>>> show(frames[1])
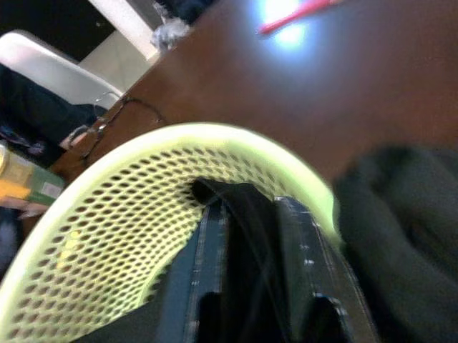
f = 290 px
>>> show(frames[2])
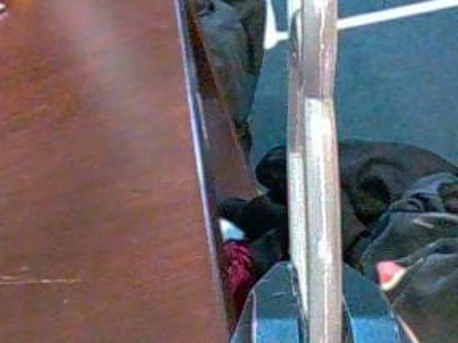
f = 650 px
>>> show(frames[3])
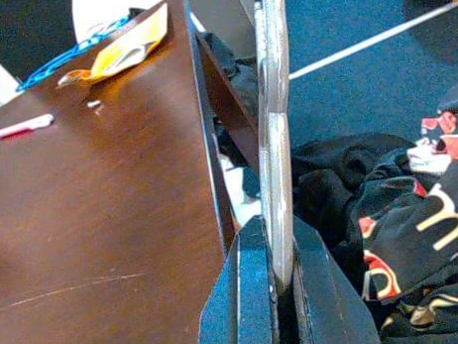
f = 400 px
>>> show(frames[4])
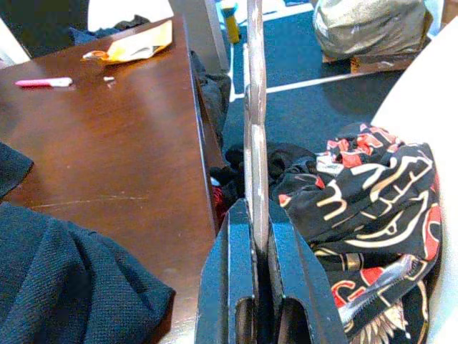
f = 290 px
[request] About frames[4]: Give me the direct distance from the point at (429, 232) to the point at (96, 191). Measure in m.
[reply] Straight line: 0.331 meters.
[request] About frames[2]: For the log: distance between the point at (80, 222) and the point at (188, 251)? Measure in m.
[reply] Roughly 0.053 meters in a straight line.
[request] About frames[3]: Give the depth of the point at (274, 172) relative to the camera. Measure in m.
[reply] 0.076 meters, roughly.
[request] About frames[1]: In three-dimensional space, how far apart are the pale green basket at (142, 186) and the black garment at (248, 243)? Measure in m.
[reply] About 0.211 meters.
